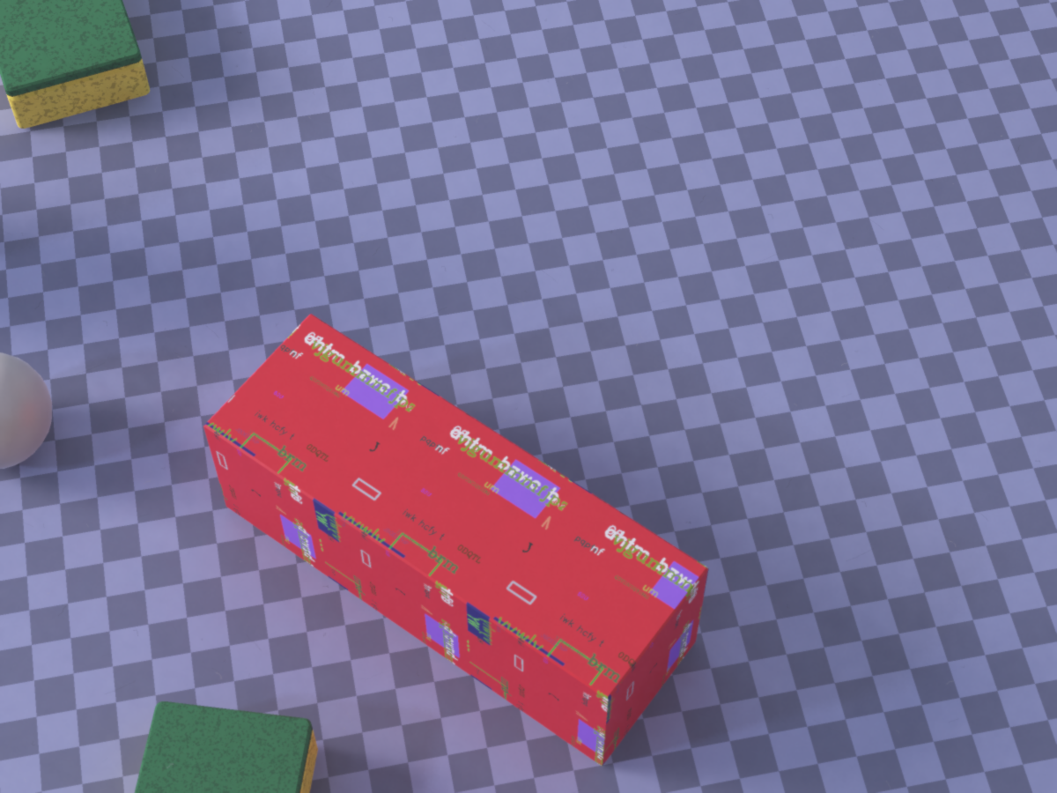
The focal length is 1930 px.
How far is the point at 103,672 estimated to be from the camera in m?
0.764

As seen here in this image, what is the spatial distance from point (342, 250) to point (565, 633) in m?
0.248

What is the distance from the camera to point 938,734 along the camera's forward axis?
0.751 m

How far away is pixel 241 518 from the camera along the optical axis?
80.0 cm

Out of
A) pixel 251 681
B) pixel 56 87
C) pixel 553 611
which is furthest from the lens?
pixel 56 87

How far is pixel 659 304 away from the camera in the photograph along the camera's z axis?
33.67 inches

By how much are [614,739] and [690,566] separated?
76mm

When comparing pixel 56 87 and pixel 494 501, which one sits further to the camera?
pixel 56 87

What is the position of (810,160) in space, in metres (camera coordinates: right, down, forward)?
(0.131, -0.109, 0.897)

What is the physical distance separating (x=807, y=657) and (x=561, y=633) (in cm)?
12.1

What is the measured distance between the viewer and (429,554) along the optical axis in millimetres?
716

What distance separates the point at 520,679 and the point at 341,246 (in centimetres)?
23.9

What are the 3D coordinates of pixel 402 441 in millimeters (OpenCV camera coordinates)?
(-48, 17, 741)

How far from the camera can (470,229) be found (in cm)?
87.6

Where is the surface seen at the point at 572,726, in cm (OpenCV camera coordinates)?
(1.7, 12.5, 73.0)

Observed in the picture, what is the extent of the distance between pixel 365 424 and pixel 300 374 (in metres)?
0.035

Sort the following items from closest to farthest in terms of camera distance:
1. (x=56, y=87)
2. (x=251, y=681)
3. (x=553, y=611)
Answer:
(x=553, y=611)
(x=251, y=681)
(x=56, y=87)

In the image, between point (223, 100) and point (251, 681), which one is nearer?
point (251, 681)

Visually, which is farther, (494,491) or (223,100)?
(223,100)

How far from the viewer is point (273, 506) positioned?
2.503 feet

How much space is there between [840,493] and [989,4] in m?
0.288

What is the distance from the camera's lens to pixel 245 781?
712mm

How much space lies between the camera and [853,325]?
0.849 metres
